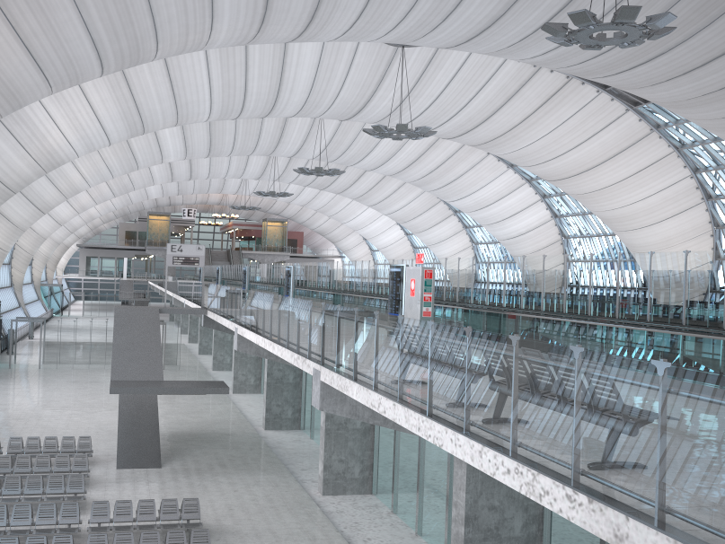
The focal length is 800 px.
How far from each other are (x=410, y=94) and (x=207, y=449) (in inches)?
1067

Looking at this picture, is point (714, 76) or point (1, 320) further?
point (1, 320)

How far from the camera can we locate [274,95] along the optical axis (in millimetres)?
46639

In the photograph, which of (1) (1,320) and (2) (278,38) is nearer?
(2) (278,38)

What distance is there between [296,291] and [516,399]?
101ft

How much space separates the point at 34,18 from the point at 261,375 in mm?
23641

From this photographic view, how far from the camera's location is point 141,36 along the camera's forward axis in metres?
27.9

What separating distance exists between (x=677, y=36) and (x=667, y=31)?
9164 millimetres

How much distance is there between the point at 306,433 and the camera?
32.9 meters

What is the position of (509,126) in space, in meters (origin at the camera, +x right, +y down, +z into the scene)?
(9.32, -9.26, 50.99)

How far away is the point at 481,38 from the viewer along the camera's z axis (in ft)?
113

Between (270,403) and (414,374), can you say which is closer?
(414,374)

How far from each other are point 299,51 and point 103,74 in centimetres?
1489

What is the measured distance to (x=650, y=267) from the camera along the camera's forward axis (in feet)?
49.6

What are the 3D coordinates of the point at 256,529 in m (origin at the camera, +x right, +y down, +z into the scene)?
(-2.69, 6.53, 20.12)

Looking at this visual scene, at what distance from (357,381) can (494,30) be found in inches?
997

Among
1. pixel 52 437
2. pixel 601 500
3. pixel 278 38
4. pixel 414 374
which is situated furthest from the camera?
pixel 278 38

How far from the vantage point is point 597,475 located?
5.72 meters

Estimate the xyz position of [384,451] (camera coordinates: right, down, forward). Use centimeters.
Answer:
(65, 525, 2343)

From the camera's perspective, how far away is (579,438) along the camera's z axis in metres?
5.97

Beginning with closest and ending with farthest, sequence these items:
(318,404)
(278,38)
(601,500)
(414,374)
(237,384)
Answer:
1. (601,500)
2. (414,374)
3. (318,404)
4. (278,38)
5. (237,384)

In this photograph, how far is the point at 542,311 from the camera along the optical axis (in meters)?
18.3

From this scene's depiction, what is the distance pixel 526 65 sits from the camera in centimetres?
4581
